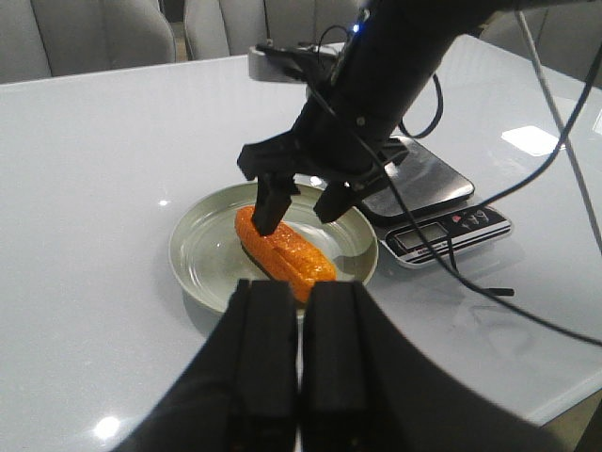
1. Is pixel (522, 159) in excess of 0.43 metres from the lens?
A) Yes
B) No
A)
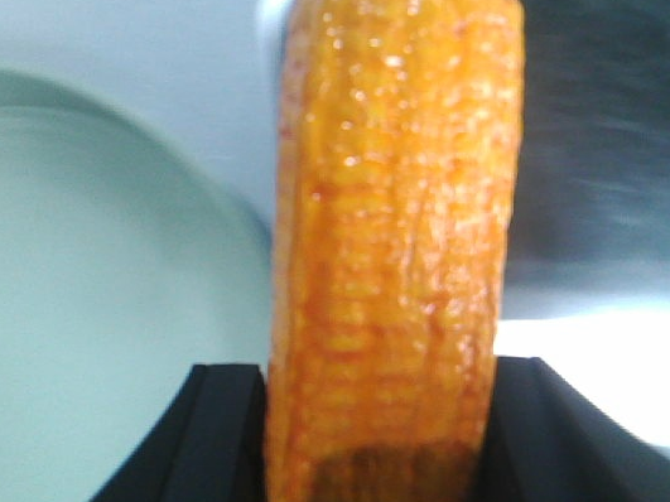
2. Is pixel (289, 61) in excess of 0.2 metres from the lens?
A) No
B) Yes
A)
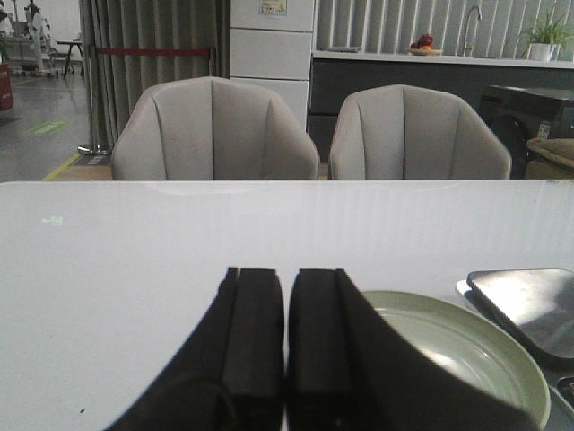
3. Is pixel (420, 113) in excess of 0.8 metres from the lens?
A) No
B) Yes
B)
